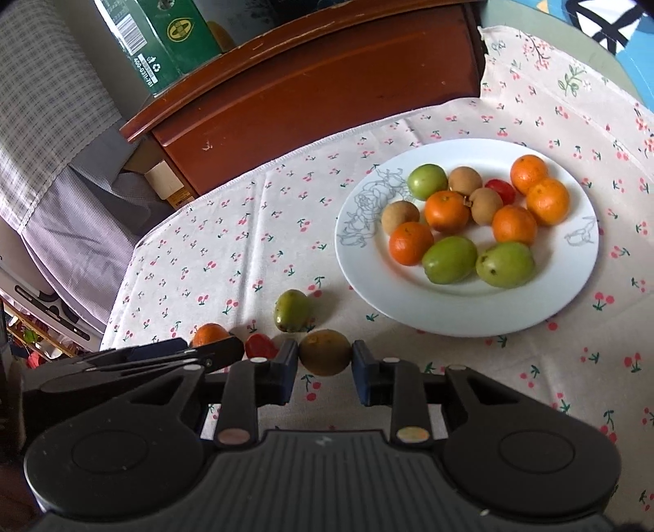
Comparing how far the small red fruit @ (260, 346) and the brownish-green fruit @ (324, 351) are from the camera, the farther is the small red fruit.
The real width of the green fruit @ (291, 309) is roughly 2.5 cm.
Out of the green carton and the white plate, closest to the camera is the white plate.
Measured in 3D, the distance from the white plate @ (408, 303) to the small red fruit @ (260, 346) is 10.0 cm.
The distance from the camera to the green fruit @ (291, 309) is 20.4 cm.
